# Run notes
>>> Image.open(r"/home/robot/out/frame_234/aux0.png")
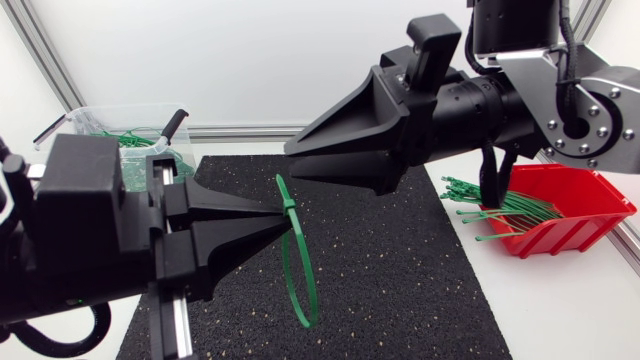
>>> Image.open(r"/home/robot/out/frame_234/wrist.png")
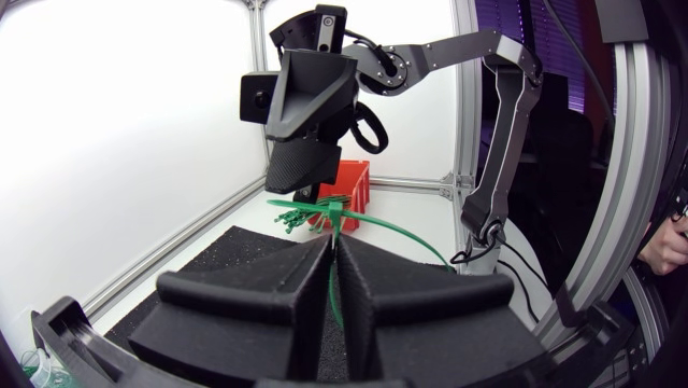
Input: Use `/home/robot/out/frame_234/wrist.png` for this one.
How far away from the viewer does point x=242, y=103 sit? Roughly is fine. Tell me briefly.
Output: Somewhere near 198 millimetres.
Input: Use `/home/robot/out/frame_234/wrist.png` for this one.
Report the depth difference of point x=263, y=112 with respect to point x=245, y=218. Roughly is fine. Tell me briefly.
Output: Roughly -522 millimetres.
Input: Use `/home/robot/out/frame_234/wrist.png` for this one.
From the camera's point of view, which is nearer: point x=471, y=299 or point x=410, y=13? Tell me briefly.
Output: Point x=471, y=299, I think.
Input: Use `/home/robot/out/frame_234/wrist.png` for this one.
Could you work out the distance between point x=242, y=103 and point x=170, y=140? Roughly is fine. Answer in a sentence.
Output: It comes to 528 millimetres.
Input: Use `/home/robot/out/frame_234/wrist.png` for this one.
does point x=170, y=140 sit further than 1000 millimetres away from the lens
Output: no
